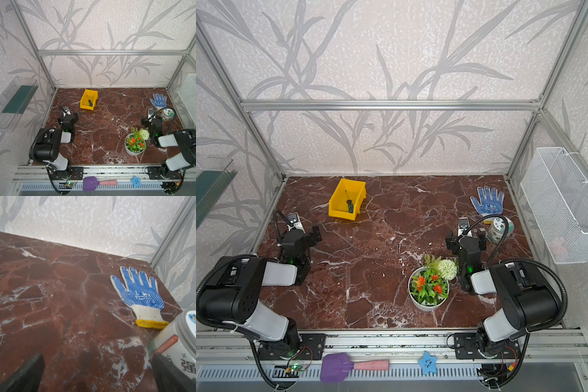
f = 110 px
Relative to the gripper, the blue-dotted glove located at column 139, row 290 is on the right.
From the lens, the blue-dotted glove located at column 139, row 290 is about 0.31 m away.
